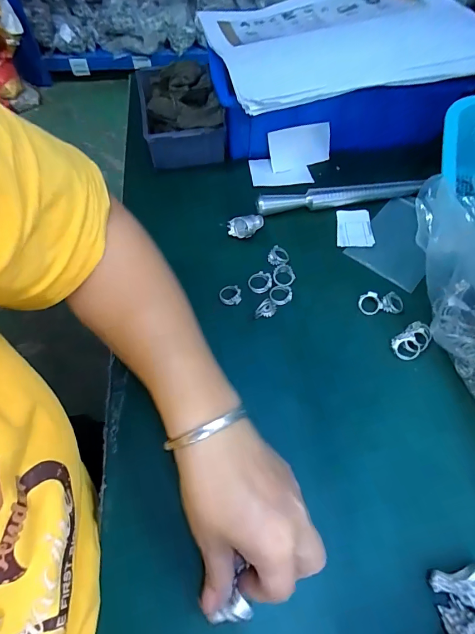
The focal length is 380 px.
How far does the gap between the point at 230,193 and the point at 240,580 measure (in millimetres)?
366

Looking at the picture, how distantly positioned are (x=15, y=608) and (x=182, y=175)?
0.42 metres

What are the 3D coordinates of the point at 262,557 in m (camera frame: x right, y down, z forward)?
(0.014, 0.134, 0.218)

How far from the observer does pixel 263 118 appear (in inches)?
16.36

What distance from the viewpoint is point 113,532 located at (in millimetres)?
283

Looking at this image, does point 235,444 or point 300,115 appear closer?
point 235,444

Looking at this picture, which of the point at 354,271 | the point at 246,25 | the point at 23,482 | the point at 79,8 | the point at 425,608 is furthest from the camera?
the point at 79,8

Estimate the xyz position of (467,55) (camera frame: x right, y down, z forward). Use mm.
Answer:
(240, -274, 392)

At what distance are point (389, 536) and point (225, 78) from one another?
1.493 feet

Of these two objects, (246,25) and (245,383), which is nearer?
(245,383)

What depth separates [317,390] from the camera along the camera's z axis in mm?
341

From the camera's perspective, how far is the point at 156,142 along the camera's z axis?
1.377ft

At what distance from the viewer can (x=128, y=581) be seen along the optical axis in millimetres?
273

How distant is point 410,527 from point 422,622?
0.05 meters

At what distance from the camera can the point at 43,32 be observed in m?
1.88

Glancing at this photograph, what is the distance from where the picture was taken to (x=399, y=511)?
11.69 inches

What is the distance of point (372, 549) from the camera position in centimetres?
29.1

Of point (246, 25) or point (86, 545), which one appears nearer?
point (86, 545)

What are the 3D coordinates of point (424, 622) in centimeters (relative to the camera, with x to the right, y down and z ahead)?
(12.4, 20.1, 26.3)

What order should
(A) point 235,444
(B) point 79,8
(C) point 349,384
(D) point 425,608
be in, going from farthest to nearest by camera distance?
(B) point 79,8
(C) point 349,384
(D) point 425,608
(A) point 235,444

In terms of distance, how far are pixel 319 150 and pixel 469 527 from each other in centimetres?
40.0

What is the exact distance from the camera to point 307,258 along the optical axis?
1.325 feet

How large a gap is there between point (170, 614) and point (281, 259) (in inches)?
12.11
